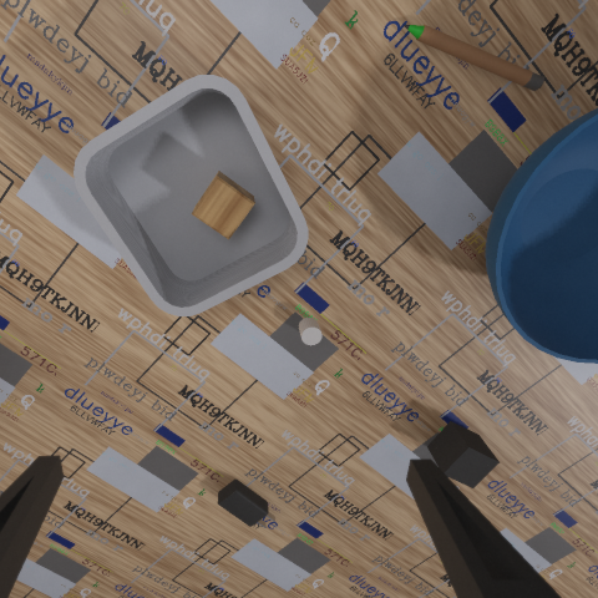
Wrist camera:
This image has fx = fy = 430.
Input: quick check: the bin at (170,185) left or right of the tool tip
Output: left
Input: quick check: the bowl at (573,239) left or right of the tool tip
Output: right
Input: quick check: the block at (462,455) left or right of the tool tip
Output: right
Input: quick check: the pen left or right of the tool tip
Output: right
Input: quick check: the cap left or right of the tool tip
Output: right
Input: quick check: the spot at pixel (334,313) left or right of the tool tip
Output: right
Input: In the wrist camera image, what side-to-side and up-down translation aligns the tool tip with the block at (223,204), in millimeters?
Output: 9 millimetres to the left and 19 millimetres up
Input: what's the side-to-side gap from the fingers to the plug
Report lengths in millimeters.
Output: 6 millimetres to the right
